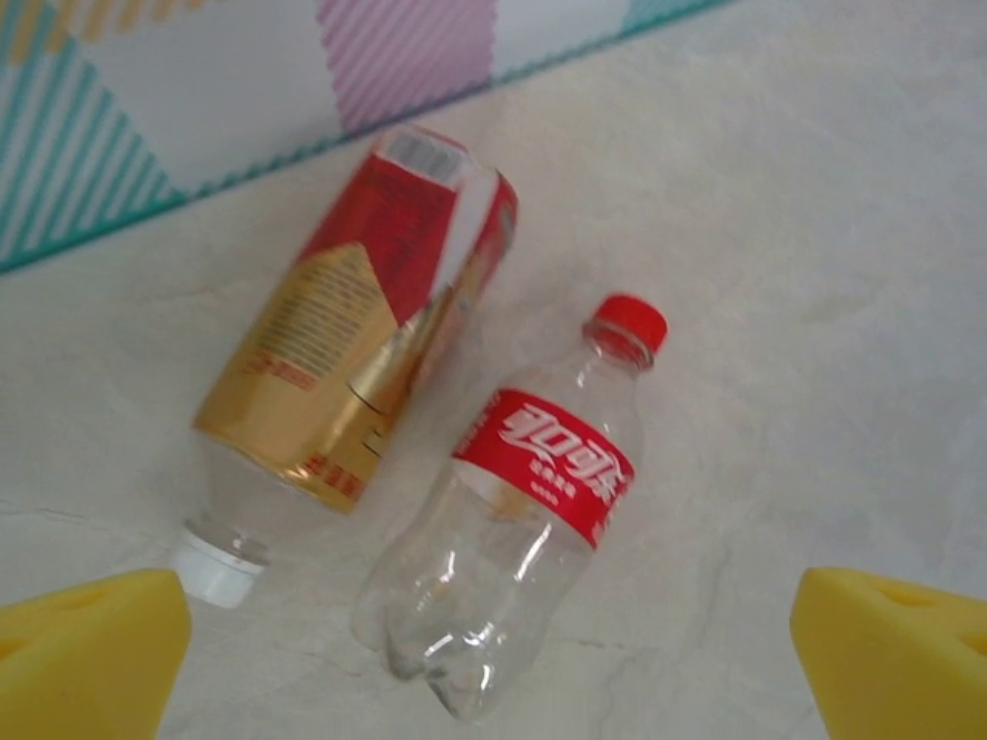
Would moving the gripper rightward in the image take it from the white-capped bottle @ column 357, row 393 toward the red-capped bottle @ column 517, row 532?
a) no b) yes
b
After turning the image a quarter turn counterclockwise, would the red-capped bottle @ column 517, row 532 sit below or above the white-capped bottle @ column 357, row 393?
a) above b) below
a
